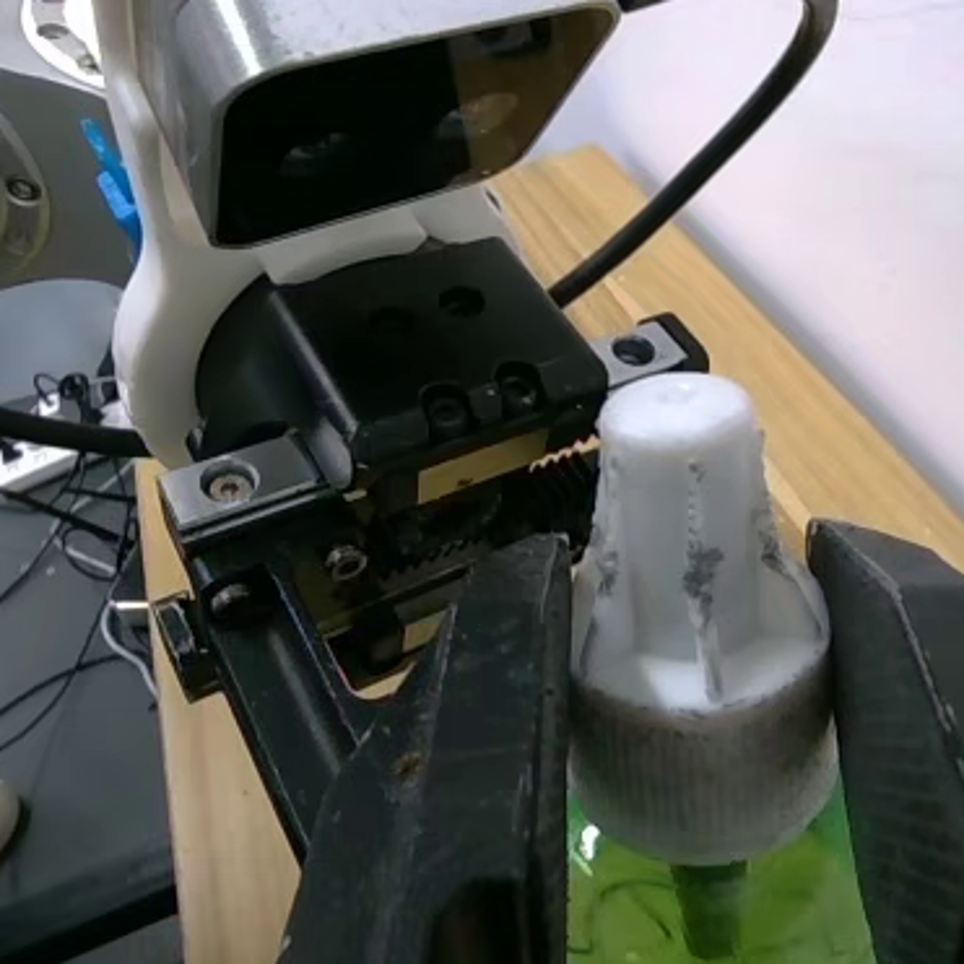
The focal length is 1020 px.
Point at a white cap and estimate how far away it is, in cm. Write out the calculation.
Location: (700, 679)
Endpoints: (704, 375), (704, 863)
Apparent span = 863 − 375 = 488 px
Actual span ≈ 4.4 cm
Distance = focal length × actual span ÷ apparent span = 1020 × 4.4 ÷ 488 = 9.2 cm
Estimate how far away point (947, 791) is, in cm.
6.5
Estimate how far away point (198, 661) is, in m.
0.130
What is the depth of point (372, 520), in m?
0.129
